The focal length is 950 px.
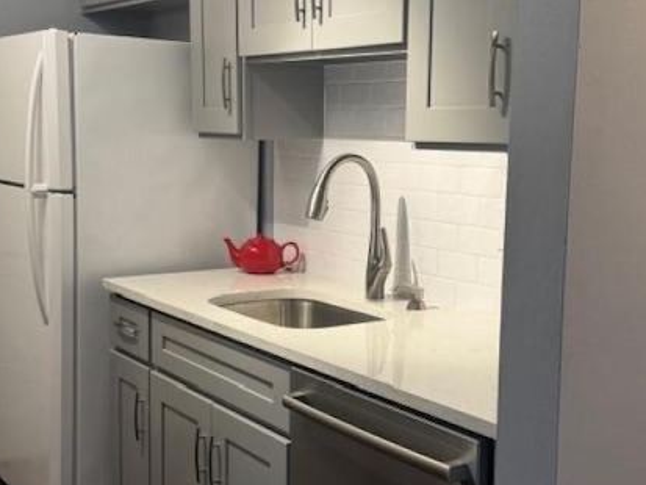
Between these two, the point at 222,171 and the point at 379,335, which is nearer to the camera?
the point at 379,335

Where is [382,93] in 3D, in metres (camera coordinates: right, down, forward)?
(0.18, -0.45, 2.92)

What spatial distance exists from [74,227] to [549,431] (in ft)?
6.78

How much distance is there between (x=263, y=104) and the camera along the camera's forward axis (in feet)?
9.85

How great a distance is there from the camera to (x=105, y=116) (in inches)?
120

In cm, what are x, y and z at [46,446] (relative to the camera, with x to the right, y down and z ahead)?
(-93, 68, 312)

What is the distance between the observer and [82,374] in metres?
3.12

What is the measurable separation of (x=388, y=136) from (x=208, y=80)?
0.63 m

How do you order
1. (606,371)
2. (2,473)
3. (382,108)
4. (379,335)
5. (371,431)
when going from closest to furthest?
(606,371), (371,431), (379,335), (382,108), (2,473)

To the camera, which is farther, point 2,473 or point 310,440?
point 2,473

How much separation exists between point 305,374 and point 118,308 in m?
1.10

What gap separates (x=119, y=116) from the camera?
3087mm

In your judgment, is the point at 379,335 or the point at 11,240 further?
the point at 11,240

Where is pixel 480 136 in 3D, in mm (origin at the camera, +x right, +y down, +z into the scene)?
(346, -231, 2108)

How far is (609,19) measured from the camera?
1.27 m

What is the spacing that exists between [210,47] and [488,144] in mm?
1250

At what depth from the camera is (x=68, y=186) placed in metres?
3.01

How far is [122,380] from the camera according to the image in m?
3.05

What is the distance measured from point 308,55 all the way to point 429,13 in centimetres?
53

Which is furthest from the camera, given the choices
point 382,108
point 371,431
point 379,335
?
point 382,108

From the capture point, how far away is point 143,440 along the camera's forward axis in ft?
9.64

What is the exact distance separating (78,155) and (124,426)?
889 millimetres

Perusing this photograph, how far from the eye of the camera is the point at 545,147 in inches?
51.5
